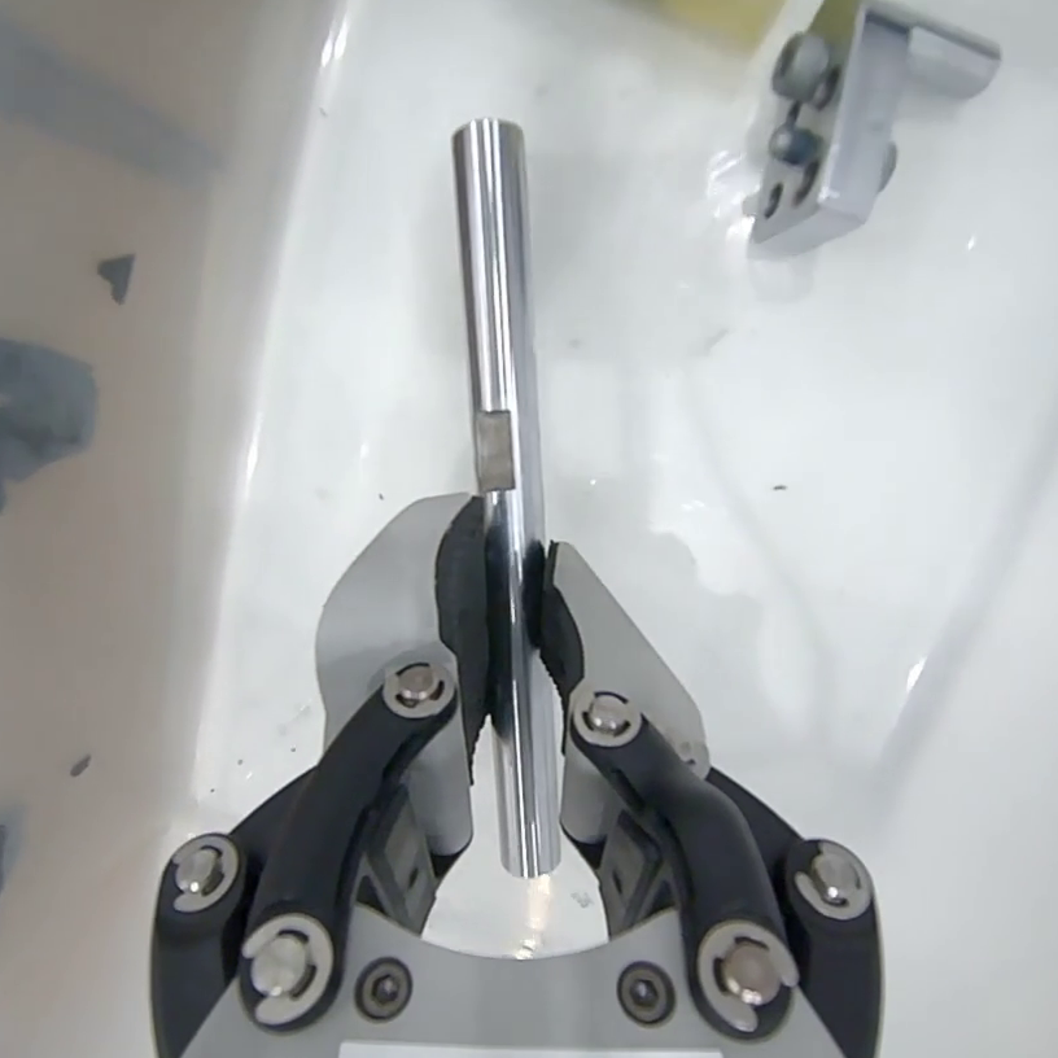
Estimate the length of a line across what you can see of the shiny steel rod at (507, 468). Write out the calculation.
Actual size ≈ 14.8 cm
Edge pixels: (486, 118), (533, 876)
Apparent size = √((533 − 486)² + (876 − 118)²) = 759 px
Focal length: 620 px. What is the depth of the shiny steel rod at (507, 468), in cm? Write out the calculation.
Depth = focal length × actual size ÷ apparent size = 620 × 14.8 ÷ 759 = 12.1 cm
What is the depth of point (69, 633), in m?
0.126
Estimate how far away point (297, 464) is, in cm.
15.3
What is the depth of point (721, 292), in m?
0.129
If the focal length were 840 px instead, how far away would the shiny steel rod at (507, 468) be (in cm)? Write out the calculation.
Depth = focal length × actual size ÷ apparent size = 840 × 14.8 ÷ 759 = 16.4 cm
